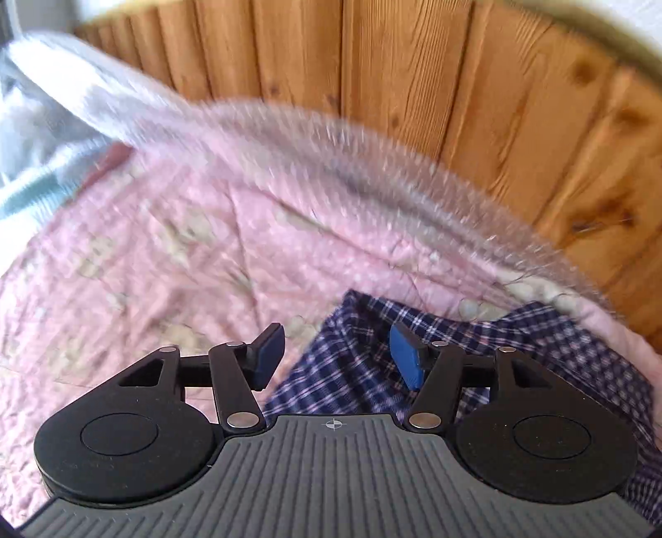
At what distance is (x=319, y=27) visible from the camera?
0.182 meters

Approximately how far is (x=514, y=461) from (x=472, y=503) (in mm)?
14

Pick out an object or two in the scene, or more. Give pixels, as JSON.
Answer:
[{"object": "pale fleecy blanket", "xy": [62, 103]}]

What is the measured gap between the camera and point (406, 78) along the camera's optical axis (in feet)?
0.603

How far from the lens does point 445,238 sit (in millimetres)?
229

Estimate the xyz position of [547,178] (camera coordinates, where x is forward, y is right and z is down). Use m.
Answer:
(0.175, 0.149, -0.063)

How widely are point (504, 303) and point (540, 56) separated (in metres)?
0.169

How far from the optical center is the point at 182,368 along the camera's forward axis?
0.078 metres

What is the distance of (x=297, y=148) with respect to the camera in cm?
24.5

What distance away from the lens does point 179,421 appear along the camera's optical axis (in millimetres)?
53

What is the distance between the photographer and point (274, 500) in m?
0.037

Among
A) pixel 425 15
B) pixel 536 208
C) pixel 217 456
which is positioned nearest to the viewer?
pixel 217 456

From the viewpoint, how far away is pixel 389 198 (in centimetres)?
23.7

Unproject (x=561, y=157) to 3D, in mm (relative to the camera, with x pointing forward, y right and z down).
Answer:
(157, 151, -73)

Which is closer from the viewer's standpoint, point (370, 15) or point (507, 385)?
point (507, 385)

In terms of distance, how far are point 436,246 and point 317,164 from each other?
11.7 cm

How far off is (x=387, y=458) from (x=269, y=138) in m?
0.260

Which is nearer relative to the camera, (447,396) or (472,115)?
(447,396)
